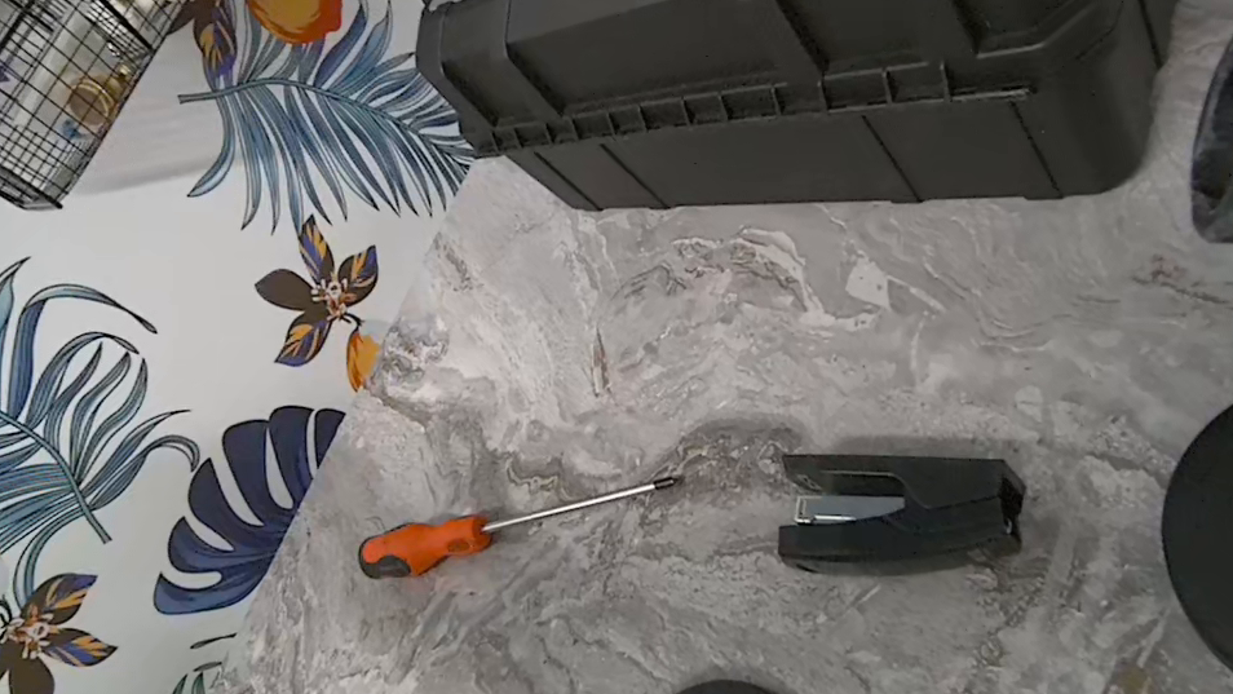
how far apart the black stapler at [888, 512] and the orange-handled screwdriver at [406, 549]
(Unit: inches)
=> Roughly 13.3 in in a straight line.
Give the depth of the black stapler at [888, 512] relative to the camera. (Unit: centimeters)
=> About 37.3 cm from the camera.
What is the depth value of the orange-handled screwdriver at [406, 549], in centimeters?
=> Maybe 58.8 cm.
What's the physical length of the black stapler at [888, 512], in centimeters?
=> Looks like 10.3 cm.
